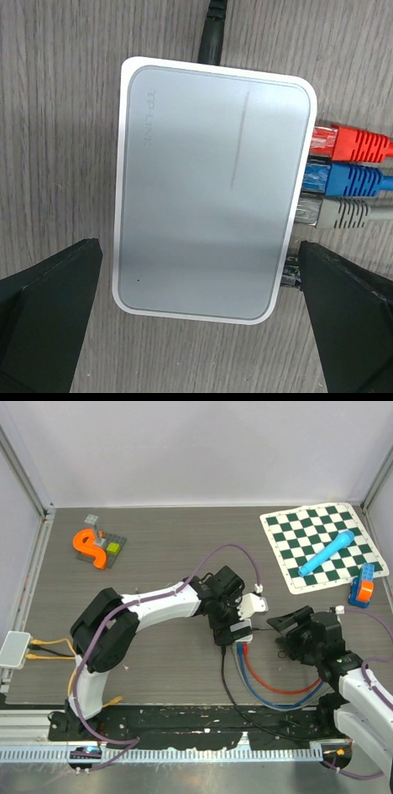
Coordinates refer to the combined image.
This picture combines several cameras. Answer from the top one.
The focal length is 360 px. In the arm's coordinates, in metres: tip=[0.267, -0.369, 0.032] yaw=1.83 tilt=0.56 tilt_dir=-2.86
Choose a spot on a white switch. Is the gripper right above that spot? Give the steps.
White switch: at (210, 189)
Where the gripper would land: (197, 246)
Error right in the image: about 0.006 m
Error up in the image: about 0.026 m
Image right, in the arm's axes = (cos(yaw), sin(yaw)) = (cos(1.83), sin(1.83)) = (-0.256, 0.967)
Image up, in the arm's axes = (-sin(yaw), cos(yaw)) = (-0.967, -0.256)
Move = error right * image right + error up * image up = 0.006 * (-0.256, 0.967) + 0.026 * (-0.967, -0.256) = (-0.027, -0.001) m
New position = tip + move = (0.267, -0.369) + (-0.027, -0.001) = (0.240, -0.370) m
Length of the move = sqrt((-0.027)^2 + (-0.001)^2) = 0.027 m
Lined up (within 0.02 m)? 0.027 >= 0.02, so no
